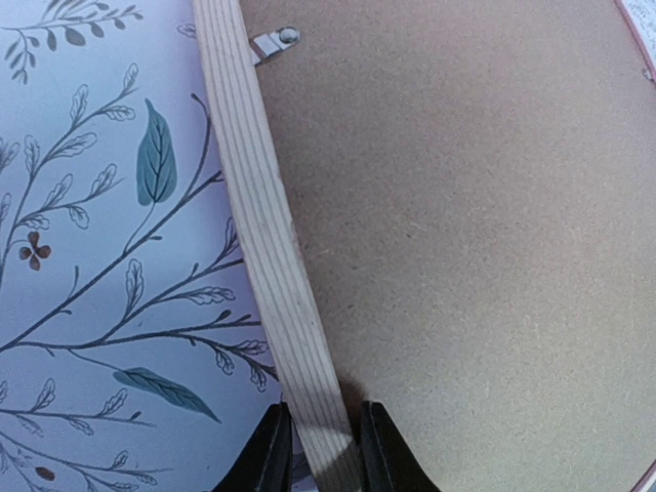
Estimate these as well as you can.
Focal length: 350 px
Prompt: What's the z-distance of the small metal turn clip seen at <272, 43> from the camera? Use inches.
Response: 4.1

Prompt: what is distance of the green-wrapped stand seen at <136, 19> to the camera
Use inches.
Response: No green-wrapped stand visible

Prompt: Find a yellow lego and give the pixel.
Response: Not in the image

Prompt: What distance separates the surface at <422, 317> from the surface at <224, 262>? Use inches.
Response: 2.5

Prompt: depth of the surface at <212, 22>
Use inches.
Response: 3.6

